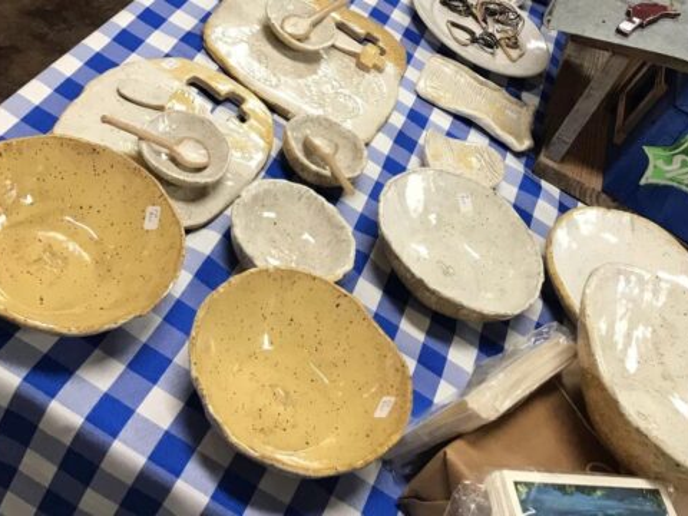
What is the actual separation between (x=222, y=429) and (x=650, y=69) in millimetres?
1257

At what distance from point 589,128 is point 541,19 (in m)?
0.51

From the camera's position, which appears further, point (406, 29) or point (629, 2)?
point (406, 29)

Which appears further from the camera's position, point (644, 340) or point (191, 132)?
point (191, 132)

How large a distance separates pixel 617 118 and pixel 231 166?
0.94 metres

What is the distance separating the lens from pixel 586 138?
159 cm

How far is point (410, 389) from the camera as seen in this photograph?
3.06 ft

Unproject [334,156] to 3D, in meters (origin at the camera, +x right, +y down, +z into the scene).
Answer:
(-0.02, -0.18, 1.27)

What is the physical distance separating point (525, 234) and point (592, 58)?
784 millimetres

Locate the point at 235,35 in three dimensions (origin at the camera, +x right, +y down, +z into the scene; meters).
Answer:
(-0.21, -0.44, 1.39)

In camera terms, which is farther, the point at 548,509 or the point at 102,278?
the point at 102,278

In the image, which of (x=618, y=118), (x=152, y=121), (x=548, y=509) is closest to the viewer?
(x=548, y=509)

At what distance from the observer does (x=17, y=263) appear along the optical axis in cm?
93

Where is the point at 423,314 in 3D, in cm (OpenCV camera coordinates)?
(13, 9, 116)

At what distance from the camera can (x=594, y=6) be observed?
1334 mm

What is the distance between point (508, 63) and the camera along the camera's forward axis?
172cm

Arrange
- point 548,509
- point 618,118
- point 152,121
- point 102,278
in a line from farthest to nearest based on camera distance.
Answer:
point 618,118
point 152,121
point 102,278
point 548,509

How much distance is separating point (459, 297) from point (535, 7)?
1.18 m

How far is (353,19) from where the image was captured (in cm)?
158

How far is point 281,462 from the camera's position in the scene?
820 millimetres

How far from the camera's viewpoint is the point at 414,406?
3.46 ft

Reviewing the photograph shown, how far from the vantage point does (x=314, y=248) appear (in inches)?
45.2

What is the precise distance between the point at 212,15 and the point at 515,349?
89cm
